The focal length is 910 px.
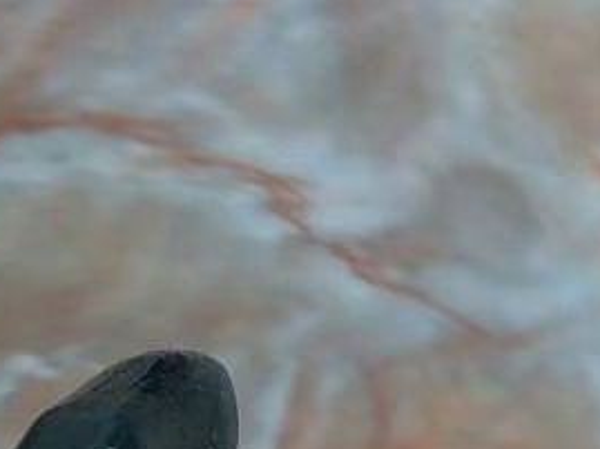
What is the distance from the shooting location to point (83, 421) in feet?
0.251

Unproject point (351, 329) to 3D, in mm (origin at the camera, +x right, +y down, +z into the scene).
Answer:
(19, 38, 327)

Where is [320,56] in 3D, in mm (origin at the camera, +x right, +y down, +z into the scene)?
(11, -85, 476)

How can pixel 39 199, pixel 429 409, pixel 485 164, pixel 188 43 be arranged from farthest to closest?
pixel 188 43 > pixel 39 199 > pixel 485 164 > pixel 429 409

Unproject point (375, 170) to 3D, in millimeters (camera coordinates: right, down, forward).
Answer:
(33, -23, 392)

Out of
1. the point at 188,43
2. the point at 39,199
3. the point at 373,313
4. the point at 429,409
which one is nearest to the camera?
the point at 429,409

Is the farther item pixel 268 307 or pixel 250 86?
pixel 250 86

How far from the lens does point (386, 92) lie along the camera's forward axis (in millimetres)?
436

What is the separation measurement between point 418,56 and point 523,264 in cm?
16.0

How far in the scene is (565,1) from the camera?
0.455m

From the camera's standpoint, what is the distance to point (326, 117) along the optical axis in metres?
0.433

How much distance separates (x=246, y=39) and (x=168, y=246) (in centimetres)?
16.4

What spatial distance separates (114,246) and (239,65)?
0.136m

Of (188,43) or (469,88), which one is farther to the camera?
(188,43)

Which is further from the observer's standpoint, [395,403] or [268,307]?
[268,307]

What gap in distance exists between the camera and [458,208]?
0.359 m

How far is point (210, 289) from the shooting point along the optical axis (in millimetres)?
364

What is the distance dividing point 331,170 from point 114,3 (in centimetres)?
25.5

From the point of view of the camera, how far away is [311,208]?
38.4 cm

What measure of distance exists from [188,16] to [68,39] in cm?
7.7

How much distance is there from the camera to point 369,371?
1.012 feet

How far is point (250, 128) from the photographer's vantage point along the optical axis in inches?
17.47

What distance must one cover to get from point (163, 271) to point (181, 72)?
0.158 meters
